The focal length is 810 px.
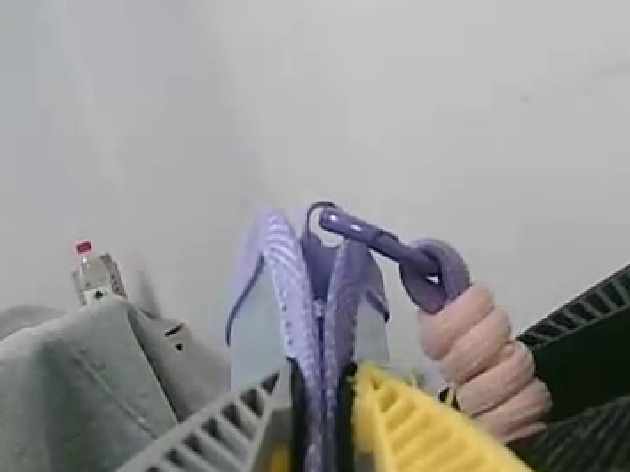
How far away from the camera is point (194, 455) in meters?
0.099

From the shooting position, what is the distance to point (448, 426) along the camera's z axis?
104 millimetres

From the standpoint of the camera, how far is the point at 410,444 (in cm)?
10.4

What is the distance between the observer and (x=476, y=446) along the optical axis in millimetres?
97

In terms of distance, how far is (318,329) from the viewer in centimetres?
14.1
